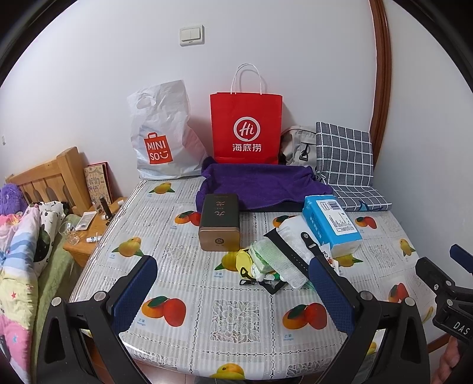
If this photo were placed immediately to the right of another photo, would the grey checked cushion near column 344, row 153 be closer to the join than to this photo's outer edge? No.
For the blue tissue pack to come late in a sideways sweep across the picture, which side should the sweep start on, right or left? Left.
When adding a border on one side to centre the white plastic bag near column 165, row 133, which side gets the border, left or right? Left.
